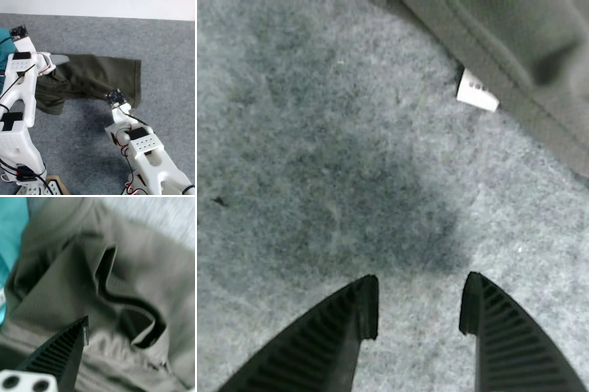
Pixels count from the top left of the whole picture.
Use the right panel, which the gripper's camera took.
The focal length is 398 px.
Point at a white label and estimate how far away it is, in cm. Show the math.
Pixel: (478, 90)
Edges: (459, 83), (495, 95)
Apparent size = √((495 − 459)² + (95 − 83)²) = 38 px
Physical size ≈ 1.3 cm
Distance from the camera = focal length × physical size / apparent size = 398 × 1.3 / 38 = 13.6 cm
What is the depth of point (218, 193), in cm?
13.2
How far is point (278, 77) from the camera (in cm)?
13.4
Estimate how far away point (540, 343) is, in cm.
9.3
